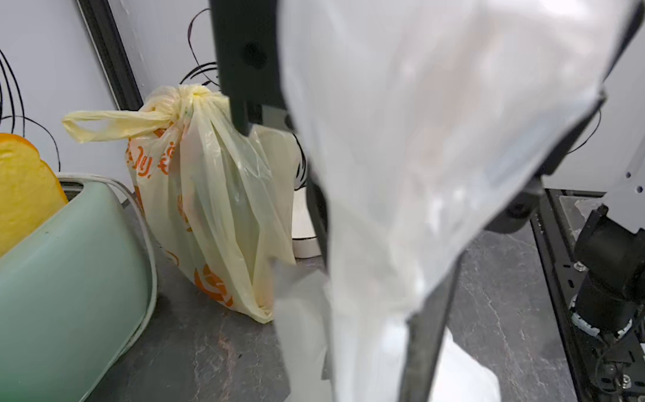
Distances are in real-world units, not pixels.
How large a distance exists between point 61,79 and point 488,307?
28.23 inches

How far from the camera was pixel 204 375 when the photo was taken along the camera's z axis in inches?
17.72

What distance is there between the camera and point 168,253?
0.488 m

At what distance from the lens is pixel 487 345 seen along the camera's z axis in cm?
43.6

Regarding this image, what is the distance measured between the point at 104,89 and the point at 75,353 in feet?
1.648

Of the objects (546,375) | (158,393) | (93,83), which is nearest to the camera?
(546,375)

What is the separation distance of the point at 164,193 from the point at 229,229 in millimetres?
79

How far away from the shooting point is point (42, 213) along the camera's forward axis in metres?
0.429

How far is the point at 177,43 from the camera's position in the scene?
75.5cm

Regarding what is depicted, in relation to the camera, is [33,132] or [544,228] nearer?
[544,228]

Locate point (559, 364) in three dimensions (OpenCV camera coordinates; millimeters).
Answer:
(275, 177, 402)

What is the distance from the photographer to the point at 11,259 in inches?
14.93

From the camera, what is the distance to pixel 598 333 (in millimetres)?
411

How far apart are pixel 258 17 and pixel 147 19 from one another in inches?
29.16

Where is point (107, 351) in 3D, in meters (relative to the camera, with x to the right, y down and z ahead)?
(-0.229, 0.156, 0.451)

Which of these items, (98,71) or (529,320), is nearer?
(529,320)

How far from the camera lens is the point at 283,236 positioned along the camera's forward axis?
47.8cm

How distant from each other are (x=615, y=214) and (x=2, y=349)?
1.874ft

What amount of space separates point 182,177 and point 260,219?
0.088 m

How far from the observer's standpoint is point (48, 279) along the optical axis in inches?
15.56

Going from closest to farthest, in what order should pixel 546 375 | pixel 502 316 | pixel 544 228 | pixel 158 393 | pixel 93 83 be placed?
pixel 546 375
pixel 158 393
pixel 502 316
pixel 544 228
pixel 93 83

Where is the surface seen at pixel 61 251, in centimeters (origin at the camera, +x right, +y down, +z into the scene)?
(-24.0, 4.8, 40.9)
